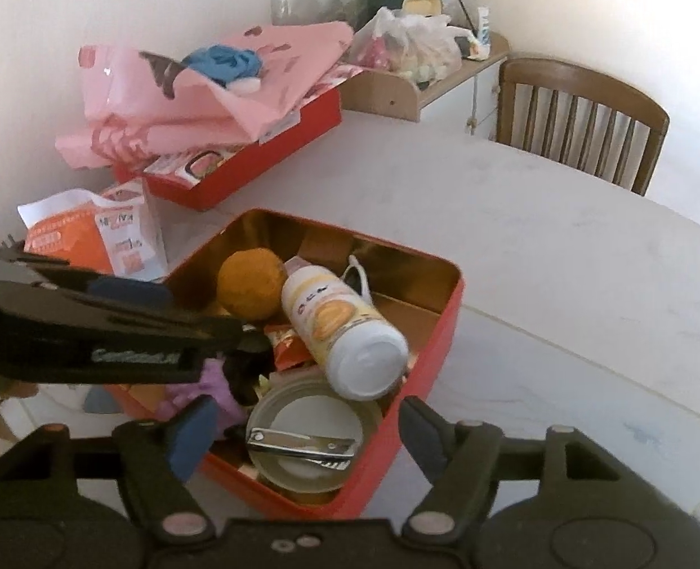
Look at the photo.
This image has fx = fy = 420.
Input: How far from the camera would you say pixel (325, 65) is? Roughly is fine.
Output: 17 in
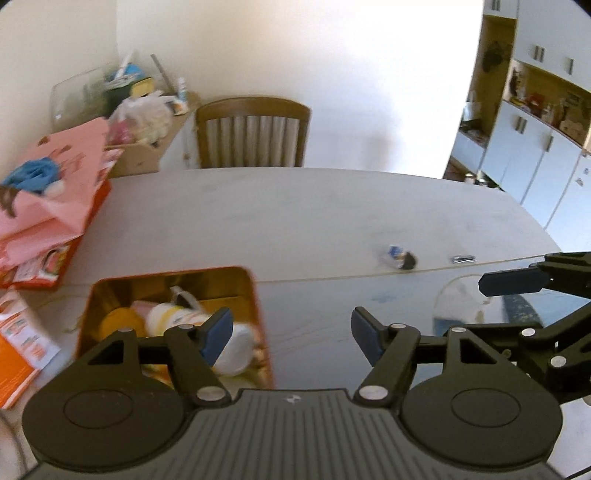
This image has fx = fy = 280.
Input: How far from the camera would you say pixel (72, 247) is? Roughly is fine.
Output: 13 in
